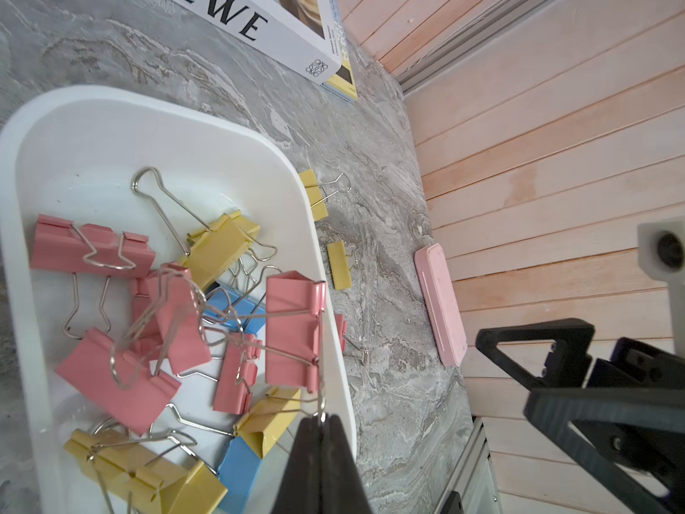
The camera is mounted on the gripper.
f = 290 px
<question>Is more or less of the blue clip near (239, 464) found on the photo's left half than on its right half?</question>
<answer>more</answer>
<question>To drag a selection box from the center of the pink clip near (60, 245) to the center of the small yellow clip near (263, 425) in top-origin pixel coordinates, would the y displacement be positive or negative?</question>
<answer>positive</answer>
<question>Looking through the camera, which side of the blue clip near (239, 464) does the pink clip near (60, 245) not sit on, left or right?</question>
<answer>right</answer>
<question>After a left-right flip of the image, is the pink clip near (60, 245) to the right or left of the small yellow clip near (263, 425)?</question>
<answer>right</answer>
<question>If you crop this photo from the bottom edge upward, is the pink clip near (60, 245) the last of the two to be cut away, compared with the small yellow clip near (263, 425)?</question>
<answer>yes</answer>
